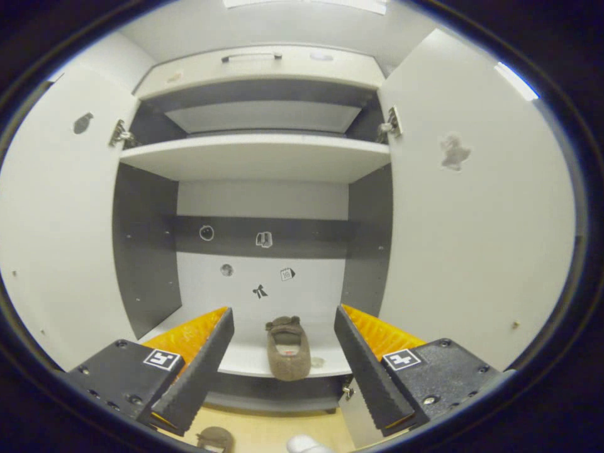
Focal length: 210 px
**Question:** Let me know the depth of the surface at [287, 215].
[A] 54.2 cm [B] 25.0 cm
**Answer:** A

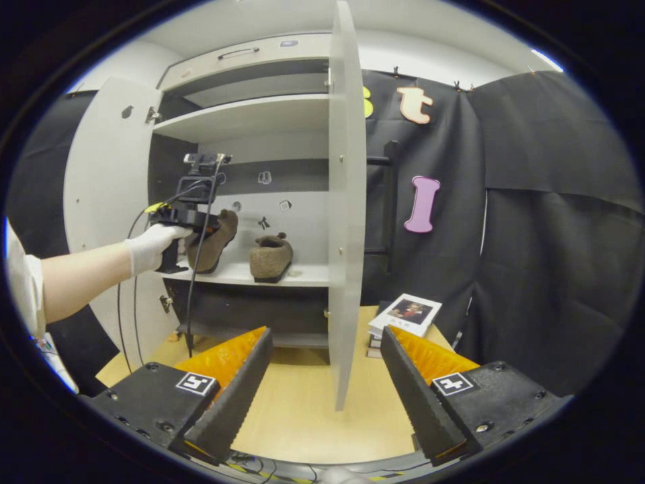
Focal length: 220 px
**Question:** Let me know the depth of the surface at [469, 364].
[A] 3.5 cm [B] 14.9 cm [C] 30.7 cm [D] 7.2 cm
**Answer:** D

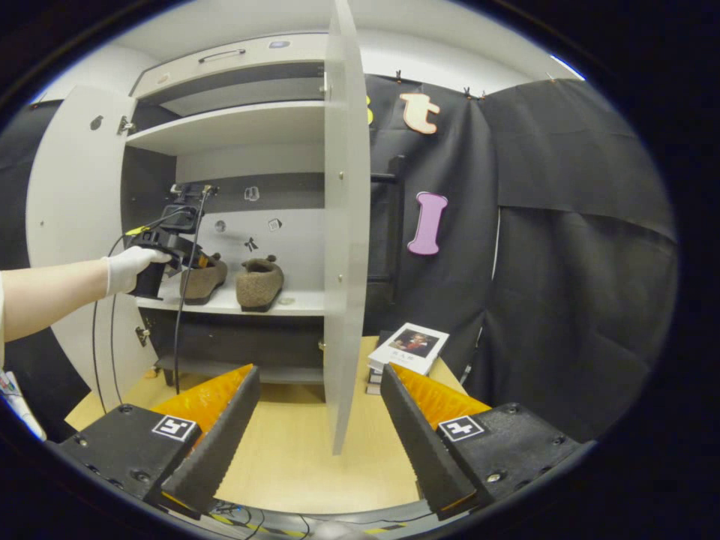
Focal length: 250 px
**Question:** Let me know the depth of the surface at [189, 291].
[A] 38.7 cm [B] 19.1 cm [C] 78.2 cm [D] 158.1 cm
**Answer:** A

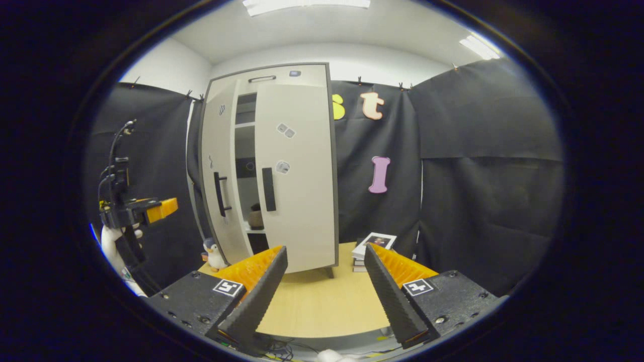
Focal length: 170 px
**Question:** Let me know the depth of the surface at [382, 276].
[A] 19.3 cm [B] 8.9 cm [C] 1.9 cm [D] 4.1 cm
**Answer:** B

